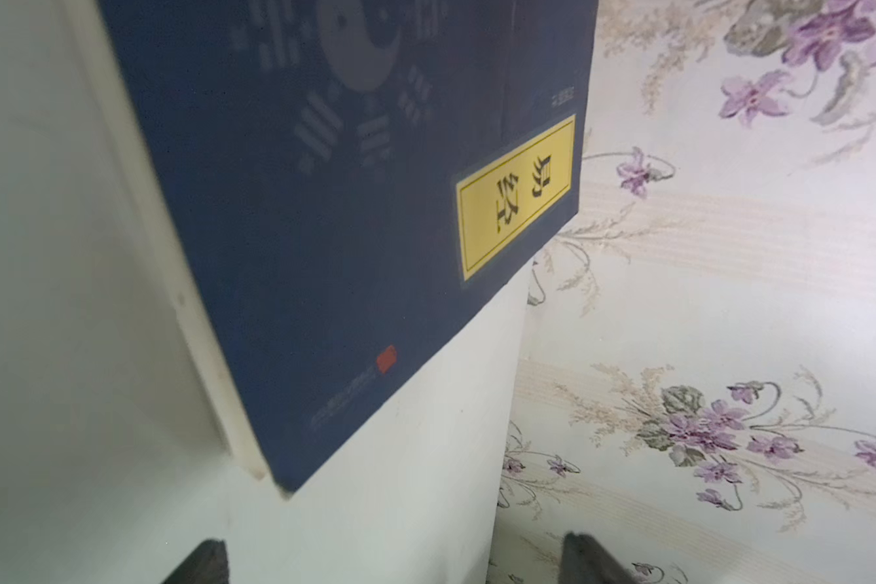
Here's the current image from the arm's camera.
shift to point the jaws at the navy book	left: 0.011 m / up: 0.087 m
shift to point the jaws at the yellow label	right: 0.039 m / up: 0.052 m
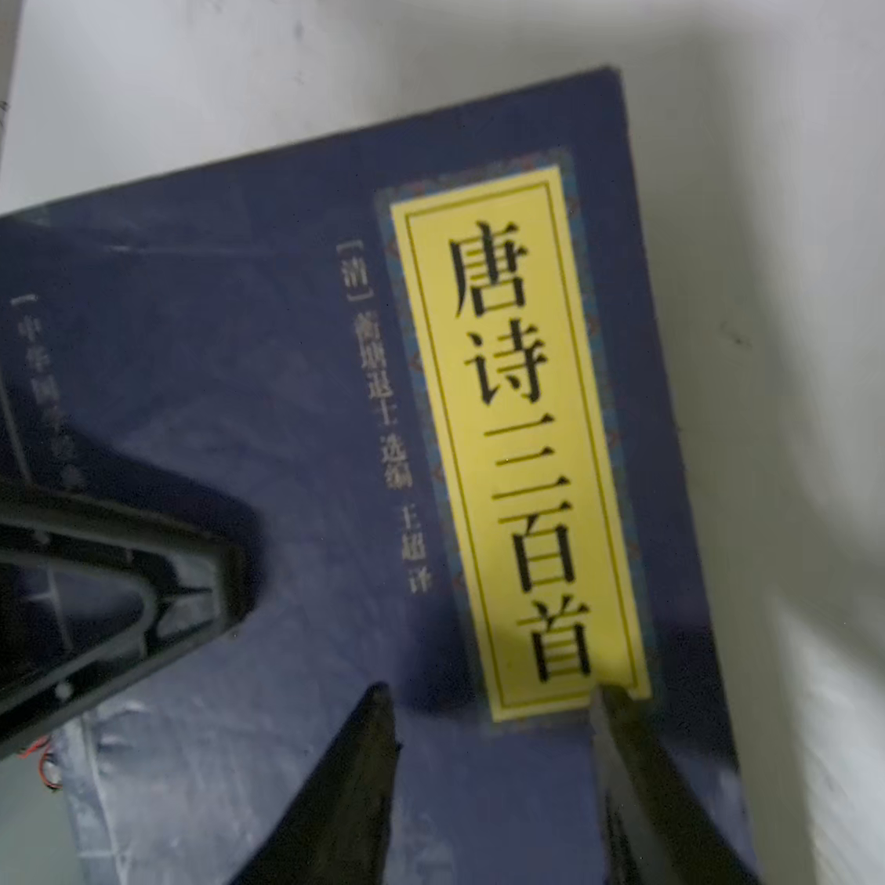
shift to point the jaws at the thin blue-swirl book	left: 0.029 m / up: 0.055 m
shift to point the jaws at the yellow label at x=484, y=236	left: 0.000 m / up: 0.072 m
